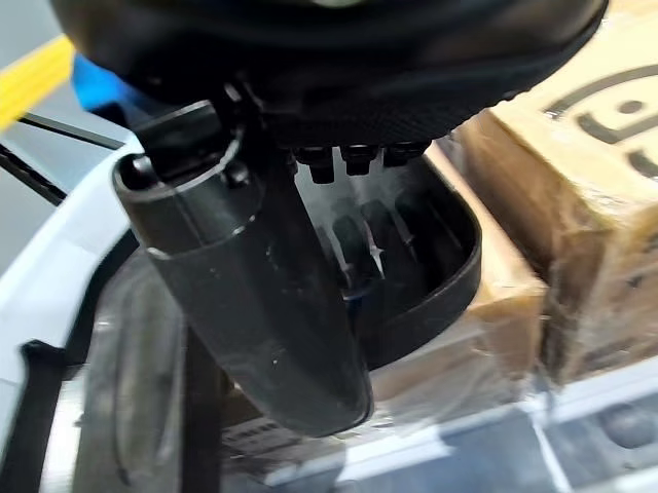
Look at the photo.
Judging by eye, the spot at pixel (203, 285) is 6.1 cm from the camera.
The real-world distance between the spot at pixel (203, 285) and the spot at pixel (505, 59) is approximately 6.4 cm.
Comparing the spot at pixel (324, 350) and the spot at pixel (280, 101), the smaller distance from the camera belongs to the spot at pixel (280, 101).
The direct distance between the spot at pixel (425, 140) and the spot at pixel (632, 226) works out to 13.1 cm.
Straight-line distance, the spot at pixel (324, 350) to the spot at pixel (280, 101): 5.8 cm.
From the lens, the spot at pixel (505, 59) is about 4.6 cm away.
